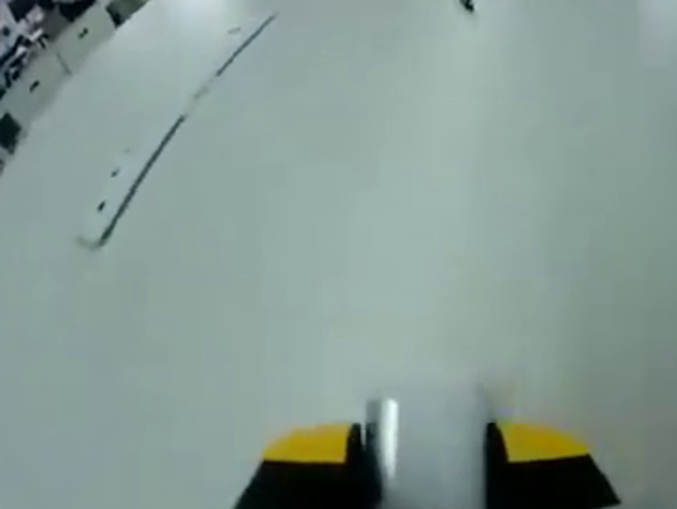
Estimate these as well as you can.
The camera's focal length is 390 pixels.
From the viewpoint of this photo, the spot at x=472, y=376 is 136 millimeters away.
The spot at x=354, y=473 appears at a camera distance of 86 millimeters.
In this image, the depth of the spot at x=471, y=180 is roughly 178 millimeters.
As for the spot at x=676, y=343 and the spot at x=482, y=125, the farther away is the spot at x=482, y=125.
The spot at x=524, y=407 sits 123 millimeters from the camera.
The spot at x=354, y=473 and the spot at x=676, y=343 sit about 134 millimeters from each other.
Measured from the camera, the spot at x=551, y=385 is 123 millimeters away.
